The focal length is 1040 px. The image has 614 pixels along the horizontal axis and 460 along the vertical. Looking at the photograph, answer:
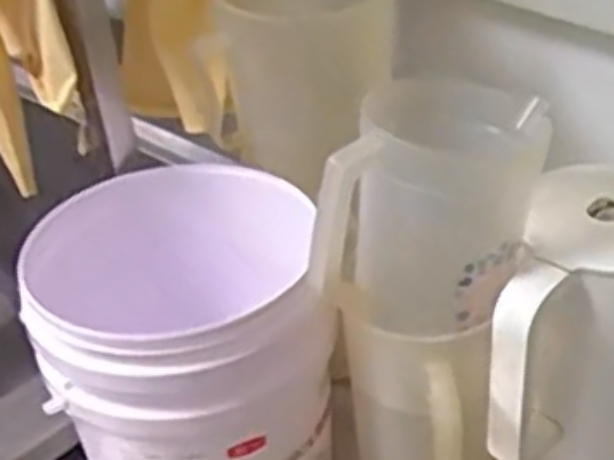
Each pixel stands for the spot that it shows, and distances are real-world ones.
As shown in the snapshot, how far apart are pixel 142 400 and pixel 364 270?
0.177 m

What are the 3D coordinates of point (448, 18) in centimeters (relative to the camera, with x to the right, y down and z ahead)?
(13.7, -20.3, 99.5)

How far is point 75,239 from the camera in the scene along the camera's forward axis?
79.4 cm

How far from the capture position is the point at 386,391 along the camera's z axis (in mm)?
756

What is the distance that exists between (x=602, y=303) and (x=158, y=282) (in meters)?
0.328

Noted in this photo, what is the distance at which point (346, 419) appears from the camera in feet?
2.884

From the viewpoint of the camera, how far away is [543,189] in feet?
2.492

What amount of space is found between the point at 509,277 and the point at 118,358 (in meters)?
0.268

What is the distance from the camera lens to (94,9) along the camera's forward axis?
0.855 metres

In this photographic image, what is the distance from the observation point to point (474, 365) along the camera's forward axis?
0.724 meters

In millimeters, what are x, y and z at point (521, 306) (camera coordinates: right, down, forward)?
(144, 52, 684)

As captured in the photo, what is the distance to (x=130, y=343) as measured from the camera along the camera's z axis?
0.698 m

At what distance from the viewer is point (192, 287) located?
0.794m

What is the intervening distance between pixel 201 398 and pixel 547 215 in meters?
0.278

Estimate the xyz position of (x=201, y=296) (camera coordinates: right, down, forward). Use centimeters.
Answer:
(-7.8, 5.1, 79.3)

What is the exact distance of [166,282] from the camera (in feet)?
2.604
